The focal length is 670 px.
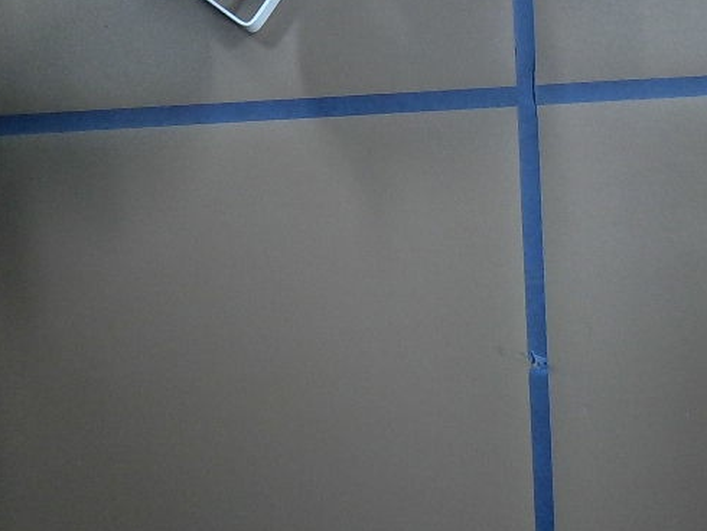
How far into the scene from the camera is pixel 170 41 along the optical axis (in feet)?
1.076

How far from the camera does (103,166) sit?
0.336 metres

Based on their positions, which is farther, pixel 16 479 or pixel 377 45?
pixel 16 479

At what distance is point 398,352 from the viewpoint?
1.111 feet

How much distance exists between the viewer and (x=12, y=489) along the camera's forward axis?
35.5cm

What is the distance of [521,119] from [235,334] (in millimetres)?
178

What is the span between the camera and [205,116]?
1.086 feet

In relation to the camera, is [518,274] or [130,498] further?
[130,498]

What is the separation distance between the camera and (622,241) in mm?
327

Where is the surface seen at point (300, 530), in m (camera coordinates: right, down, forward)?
(-0.027, 0.135, 0.351)

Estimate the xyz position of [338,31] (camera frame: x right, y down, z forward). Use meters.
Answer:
(-0.007, -0.114, 0.324)

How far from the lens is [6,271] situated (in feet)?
1.128

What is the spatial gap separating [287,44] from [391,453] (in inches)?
8.30

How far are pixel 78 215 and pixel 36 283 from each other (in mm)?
40

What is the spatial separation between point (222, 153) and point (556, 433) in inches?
8.59

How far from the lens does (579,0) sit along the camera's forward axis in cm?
31.7

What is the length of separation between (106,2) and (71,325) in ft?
0.526

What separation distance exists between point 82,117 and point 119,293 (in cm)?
8.9

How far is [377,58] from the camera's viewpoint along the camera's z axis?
0.324 m

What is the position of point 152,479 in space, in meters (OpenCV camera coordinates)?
(-0.102, 0.109, 0.351)

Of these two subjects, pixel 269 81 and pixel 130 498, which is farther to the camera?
pixel 130 498
